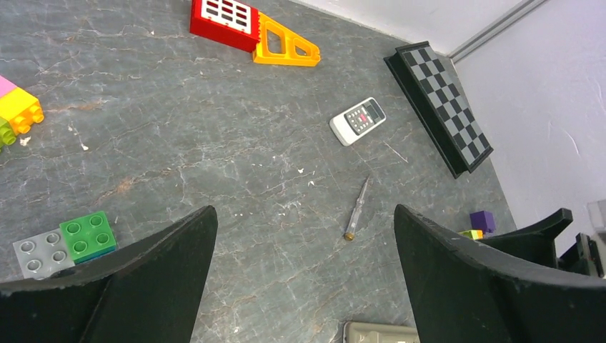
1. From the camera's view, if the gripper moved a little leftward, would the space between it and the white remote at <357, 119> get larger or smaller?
larger
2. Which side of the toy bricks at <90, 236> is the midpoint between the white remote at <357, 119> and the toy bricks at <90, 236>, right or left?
right
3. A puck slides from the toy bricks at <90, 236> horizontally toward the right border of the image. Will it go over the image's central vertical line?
yes
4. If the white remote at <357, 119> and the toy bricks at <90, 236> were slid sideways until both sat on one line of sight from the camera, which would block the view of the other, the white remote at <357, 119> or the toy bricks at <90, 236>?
the toy bricks
